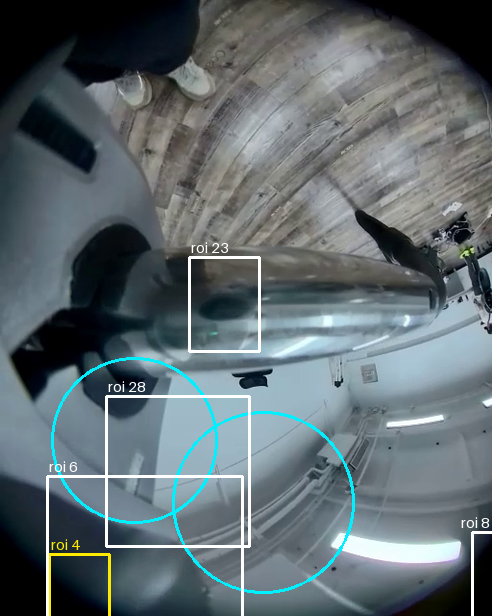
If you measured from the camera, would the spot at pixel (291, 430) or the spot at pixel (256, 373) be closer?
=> the spot at pixel (256, 373)
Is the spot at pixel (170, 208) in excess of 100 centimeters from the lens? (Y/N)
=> N
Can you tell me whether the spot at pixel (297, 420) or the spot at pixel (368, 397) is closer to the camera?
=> the spot at pixel (297, 420)
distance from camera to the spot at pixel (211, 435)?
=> approximately 132 centimeters
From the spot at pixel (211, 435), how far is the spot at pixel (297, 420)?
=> approximately 155 centimeters
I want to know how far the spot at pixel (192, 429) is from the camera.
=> approximately 124 centimeters
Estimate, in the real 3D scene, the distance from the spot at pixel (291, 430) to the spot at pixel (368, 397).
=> approximately 307 centimeters
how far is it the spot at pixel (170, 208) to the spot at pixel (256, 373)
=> approximately 167 centimeters
